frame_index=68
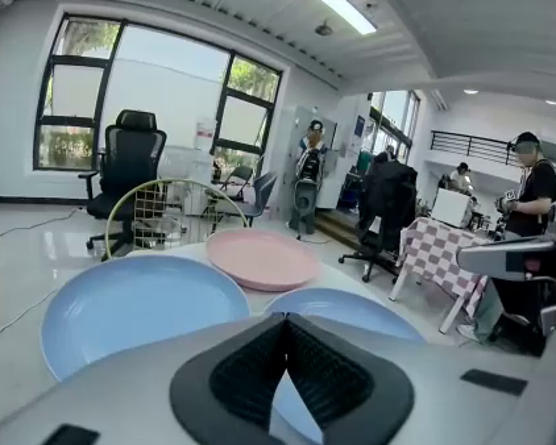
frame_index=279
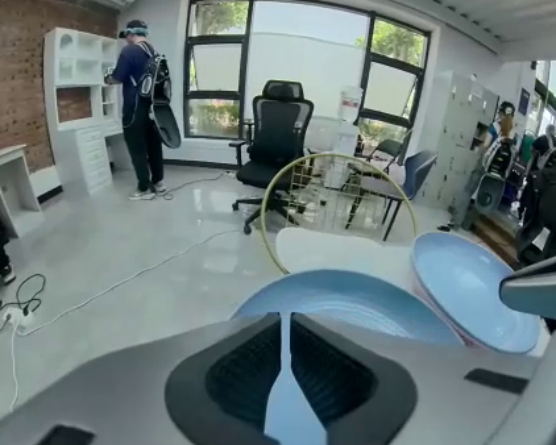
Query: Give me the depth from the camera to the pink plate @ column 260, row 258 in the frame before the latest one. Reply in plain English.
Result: 0.45 m from the camera.
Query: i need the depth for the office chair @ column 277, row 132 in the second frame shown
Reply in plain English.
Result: Roughly 1.56 m from the viewpoint.
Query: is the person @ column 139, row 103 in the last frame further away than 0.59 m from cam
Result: Yes.
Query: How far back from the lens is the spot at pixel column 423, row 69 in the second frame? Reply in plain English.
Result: It's about 2.02 m away.
